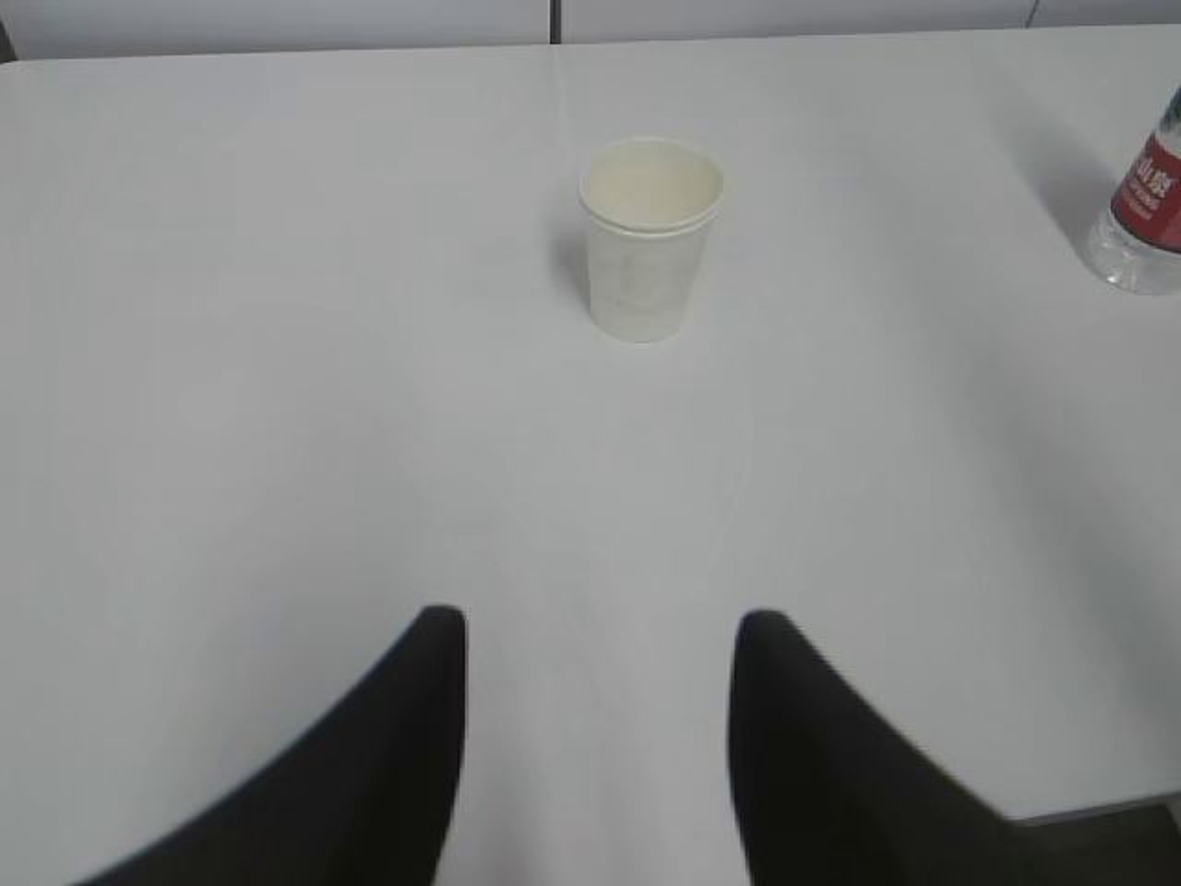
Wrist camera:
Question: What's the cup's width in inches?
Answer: 2.2

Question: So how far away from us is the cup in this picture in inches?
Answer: 18.5

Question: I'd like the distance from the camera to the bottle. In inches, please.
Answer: 20.0

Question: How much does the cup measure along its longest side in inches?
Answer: 4.0

